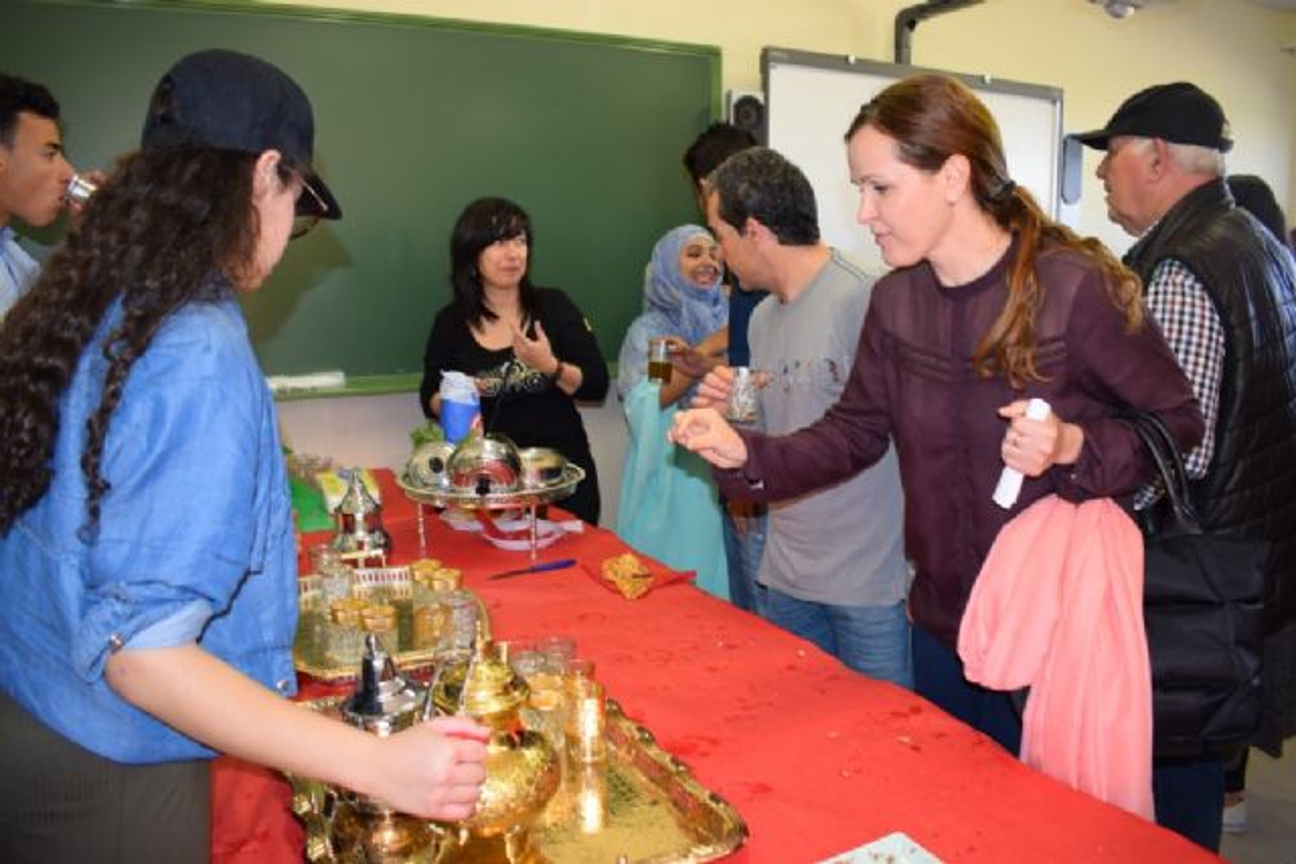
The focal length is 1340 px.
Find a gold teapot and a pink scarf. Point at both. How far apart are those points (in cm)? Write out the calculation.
Gold teapot: at (505, 749), depth ≈ 157.5 cm
Pink scarf: at (1068, 646), depth ≈ 187.0 cm
Difference across the image ≈ 75.7 cm
Depth difference = 187.0 - 157.5 = 29.5 cm
Distance = sqrt(difference across the image^2 + depth difference^2) = sqrt(75.7^2 + 29.5^2) = 81.2 cm
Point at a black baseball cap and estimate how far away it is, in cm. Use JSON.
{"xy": [237, 116], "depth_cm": 145.9}
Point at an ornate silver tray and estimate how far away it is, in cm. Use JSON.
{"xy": [497, 496], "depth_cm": 254.5}
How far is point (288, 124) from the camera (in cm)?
149.4
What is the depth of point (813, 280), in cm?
271.8
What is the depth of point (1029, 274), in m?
2.016
